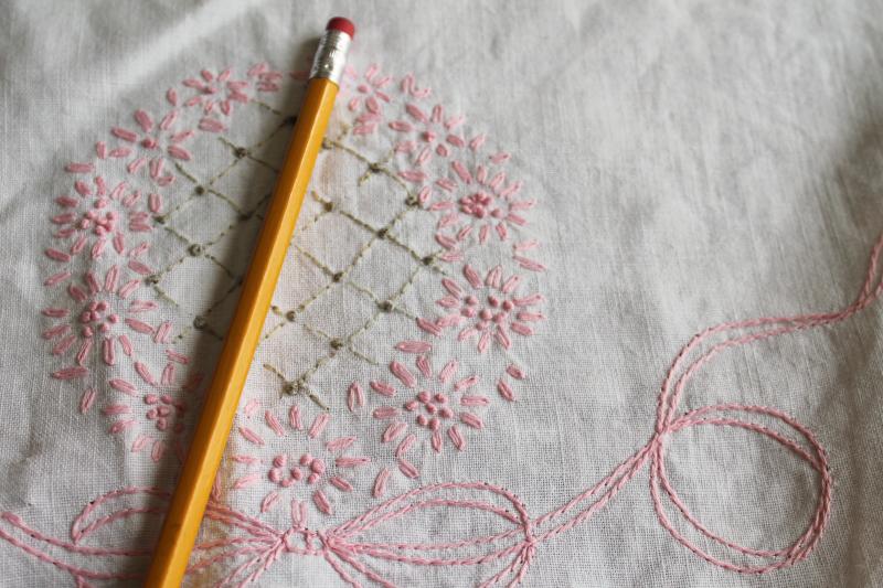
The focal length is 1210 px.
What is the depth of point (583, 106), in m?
0.302
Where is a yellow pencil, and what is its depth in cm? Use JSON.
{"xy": [251, 313], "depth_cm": 26.5}
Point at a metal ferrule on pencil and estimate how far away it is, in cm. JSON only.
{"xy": [331, 56], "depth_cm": 29.6}
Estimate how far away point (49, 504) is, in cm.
25.3
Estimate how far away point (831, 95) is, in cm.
30.7
